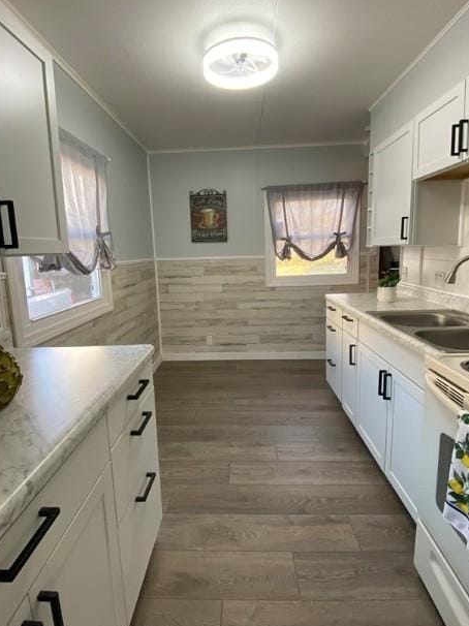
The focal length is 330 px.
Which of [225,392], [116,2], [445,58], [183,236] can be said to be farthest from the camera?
[183,236]

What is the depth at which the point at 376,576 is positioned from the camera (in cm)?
144

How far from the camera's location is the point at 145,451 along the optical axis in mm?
1370

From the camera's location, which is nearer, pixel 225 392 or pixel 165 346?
pixel 225 392

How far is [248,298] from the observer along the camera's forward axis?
397 cm

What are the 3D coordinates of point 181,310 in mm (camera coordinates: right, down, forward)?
(-657, -46, 4036)

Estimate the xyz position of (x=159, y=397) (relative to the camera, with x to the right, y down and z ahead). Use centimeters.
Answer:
(-71, 78, 315)

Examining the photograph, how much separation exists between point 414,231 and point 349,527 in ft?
5.71

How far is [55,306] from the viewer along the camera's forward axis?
6.73 ft

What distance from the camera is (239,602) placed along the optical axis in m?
1.36

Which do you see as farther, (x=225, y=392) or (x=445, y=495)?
(x=225, y=392)

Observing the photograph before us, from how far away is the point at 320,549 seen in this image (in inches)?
62.0

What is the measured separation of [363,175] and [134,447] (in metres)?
3.73

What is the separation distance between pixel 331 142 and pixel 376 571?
3.76 meters

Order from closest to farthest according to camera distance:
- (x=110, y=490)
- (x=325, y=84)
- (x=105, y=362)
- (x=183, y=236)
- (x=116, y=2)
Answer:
(x=110, y=490) → (x=105, y=362) → (x=116, y=2) → (x=325, y=84) → (x=183, y=236)

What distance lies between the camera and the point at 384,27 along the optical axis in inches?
68.1

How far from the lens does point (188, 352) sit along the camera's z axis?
413cm

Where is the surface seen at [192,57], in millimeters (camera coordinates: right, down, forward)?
(-262, -1602, 1949)

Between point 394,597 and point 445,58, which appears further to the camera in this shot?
point 445,58

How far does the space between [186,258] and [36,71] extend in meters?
2.79

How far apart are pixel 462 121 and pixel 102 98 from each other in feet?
8.03

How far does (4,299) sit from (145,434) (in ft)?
3.03

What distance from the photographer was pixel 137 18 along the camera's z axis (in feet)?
5.27
